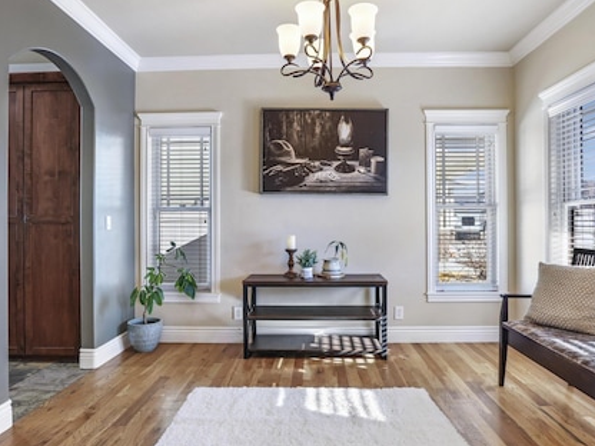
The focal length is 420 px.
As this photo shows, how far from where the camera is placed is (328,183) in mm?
3873

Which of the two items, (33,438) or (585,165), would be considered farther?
(585,165)

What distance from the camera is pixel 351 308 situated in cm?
377

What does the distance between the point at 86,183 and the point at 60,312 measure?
3.62ft

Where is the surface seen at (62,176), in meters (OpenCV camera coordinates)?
(-1.92, -0.38, 3.49)

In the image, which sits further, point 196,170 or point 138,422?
point 196,170

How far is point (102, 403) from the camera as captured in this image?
8.65ft

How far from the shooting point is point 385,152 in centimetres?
386

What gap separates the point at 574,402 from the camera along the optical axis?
98.4 inches

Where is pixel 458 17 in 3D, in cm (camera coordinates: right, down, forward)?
(125, -159, 321)

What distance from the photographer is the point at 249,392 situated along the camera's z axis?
8.95 ft

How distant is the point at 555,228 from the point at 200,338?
3.25 metres

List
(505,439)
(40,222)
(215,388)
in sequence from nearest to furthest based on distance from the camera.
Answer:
(505,439) → (215,388) → (40,222)

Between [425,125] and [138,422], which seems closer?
[138,422]

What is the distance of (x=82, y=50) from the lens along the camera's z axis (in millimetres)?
3172

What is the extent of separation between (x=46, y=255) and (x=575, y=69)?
4.35m

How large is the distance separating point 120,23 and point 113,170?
1.17 meters

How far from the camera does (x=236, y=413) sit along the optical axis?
2.38m

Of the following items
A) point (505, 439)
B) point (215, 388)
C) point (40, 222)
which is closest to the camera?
point (505, 439)

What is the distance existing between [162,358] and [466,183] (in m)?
3.17

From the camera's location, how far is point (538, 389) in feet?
8.89

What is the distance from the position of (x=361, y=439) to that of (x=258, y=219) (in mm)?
2310

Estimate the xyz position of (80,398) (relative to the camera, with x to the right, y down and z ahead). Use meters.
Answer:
(-1.40, 1.14, 2.74)
